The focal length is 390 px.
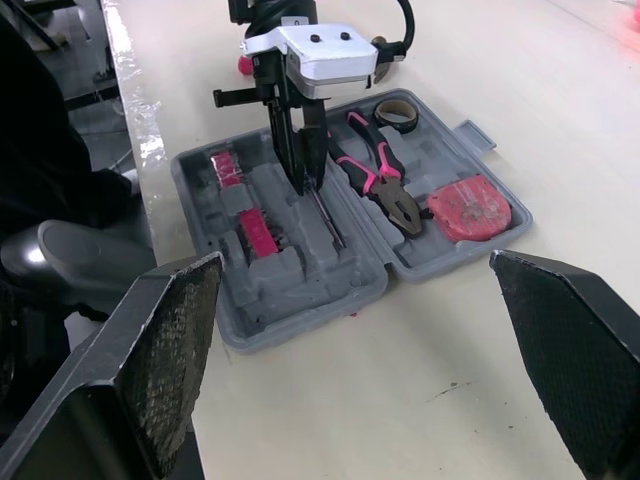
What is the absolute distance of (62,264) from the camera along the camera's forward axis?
387 millimetres

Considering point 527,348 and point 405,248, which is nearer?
point 527,348

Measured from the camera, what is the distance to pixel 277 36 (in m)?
0.238

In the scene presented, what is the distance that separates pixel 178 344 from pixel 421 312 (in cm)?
22.1

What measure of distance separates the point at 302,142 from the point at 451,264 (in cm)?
14.4

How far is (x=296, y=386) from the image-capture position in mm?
246

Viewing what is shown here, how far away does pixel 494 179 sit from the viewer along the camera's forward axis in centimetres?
31.3

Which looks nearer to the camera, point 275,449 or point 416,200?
point 275,449

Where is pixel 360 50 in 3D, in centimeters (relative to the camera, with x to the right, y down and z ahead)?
(2.4, -10.8, 22.0)

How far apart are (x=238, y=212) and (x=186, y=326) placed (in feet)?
0.783

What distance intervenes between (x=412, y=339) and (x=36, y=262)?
0.365 m

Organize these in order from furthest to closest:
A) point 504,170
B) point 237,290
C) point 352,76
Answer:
point 504,170, point 237,290, point 352,76

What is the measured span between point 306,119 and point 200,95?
20.0 cm

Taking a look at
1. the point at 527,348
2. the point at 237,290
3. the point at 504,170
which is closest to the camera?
the point at 527,348

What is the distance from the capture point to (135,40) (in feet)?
1.710

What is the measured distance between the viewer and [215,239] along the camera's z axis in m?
0.302

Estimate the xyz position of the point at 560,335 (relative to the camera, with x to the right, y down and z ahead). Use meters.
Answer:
(0.047, 0.019, 0.074)

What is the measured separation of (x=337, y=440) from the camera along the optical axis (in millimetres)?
228

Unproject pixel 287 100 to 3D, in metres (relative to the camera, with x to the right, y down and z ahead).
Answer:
(-0.022, -0.096, 0.267)

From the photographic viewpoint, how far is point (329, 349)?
25.8 cm

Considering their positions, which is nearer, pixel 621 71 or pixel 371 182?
pixel 371 182

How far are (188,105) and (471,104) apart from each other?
0.988 ft

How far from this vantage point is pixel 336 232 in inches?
11.66
